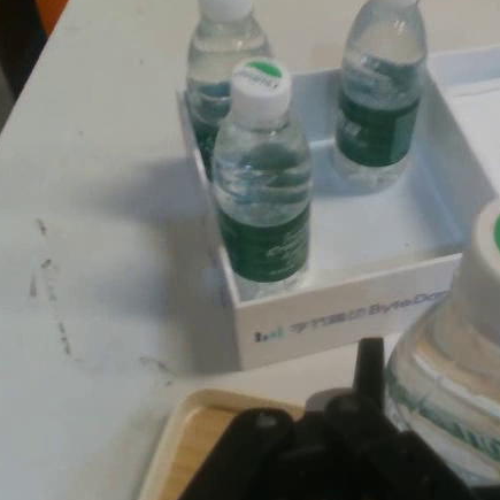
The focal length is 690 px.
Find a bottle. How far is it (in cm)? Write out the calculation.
Pixel: (382, 75)
Edge pixels: (340, 75), (421, 86)
Size in pixels = √((421 - 340)² + (86 - 75)²) = 82 px
Physical size ≈ 5.7 cm
Depth = focal length × physical size / size in pixels = 690 × 5.7 / 82 = 48.0 cm
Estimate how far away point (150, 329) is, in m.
0.481
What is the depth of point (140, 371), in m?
0.462
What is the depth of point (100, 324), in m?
0.480
